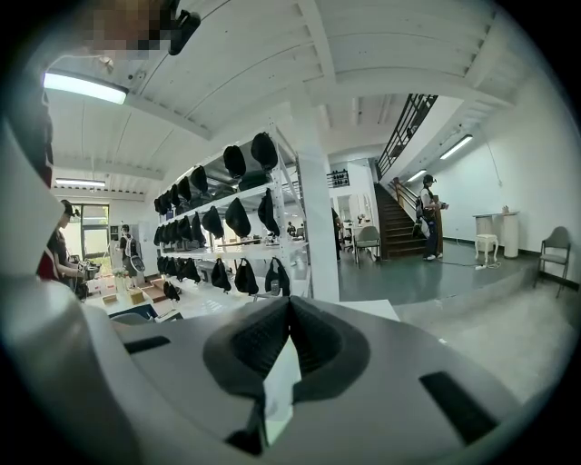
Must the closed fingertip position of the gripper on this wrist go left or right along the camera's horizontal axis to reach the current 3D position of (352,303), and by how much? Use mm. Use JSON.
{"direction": "right", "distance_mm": 306}

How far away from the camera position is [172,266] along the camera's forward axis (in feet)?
4.306

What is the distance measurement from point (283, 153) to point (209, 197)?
936 millimetres

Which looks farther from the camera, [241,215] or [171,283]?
[171,283]

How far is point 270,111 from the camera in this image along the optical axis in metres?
1.335

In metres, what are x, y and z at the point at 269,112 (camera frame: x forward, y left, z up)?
(1.344, 0.258, 1.433)

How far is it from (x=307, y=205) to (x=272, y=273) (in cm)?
66.8

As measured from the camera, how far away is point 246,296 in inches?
38.53

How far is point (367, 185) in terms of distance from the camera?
104.67 inches

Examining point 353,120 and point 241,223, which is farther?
point 353,120

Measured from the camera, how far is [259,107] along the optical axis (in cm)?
136.5

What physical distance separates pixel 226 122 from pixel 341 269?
316.7 cm

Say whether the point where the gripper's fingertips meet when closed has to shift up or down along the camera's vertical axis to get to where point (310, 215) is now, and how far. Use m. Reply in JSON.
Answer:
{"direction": "up", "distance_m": 0.183}

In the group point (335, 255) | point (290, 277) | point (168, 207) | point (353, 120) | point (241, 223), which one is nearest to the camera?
point (290, 277)

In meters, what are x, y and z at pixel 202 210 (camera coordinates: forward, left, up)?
(1.036, 0.738, 0.172)

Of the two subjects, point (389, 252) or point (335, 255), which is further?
point (389, 252)

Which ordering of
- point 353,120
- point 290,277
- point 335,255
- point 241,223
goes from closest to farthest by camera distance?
point 290,277
point 241,223
point 335,255
point 353,120

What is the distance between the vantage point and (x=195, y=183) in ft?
3.284

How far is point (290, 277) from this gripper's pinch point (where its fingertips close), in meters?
0.702

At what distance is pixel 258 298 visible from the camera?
0.615 metres

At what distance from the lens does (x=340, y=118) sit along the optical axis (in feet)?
14.449

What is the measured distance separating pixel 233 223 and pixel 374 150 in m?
6.671

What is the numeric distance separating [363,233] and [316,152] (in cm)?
167.0

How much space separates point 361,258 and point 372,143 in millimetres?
4902

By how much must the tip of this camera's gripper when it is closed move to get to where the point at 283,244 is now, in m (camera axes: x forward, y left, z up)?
(0.688, 0.033, -0.030)

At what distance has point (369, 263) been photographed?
99.13 inches

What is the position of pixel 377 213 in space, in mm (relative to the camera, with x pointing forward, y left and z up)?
(2492, -1751, 339)
